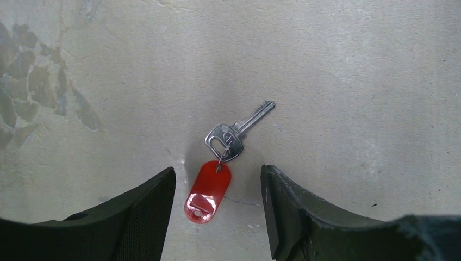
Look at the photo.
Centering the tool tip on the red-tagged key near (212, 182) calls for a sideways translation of 0.7 cm to the left.
